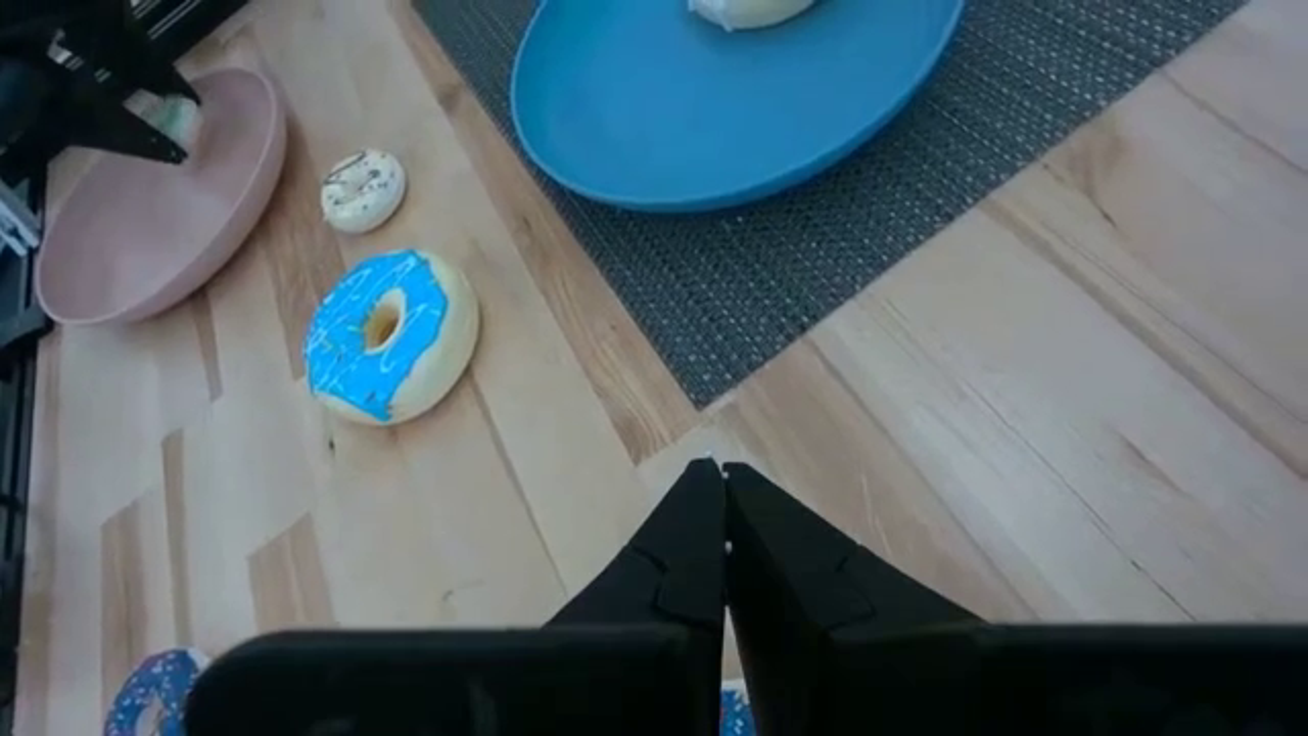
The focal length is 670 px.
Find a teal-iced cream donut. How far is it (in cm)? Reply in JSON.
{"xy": [393, 328], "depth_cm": 30.0}
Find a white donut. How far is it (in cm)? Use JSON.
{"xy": [364, 185], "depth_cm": 34.9}
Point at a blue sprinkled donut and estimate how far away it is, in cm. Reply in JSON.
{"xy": [160, 681], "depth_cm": 26.6}
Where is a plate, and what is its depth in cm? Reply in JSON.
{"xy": [683, 115], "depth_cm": 30.0}
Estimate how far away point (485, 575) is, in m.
0.250
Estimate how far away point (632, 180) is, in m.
0.287
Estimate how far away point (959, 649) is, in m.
0.038
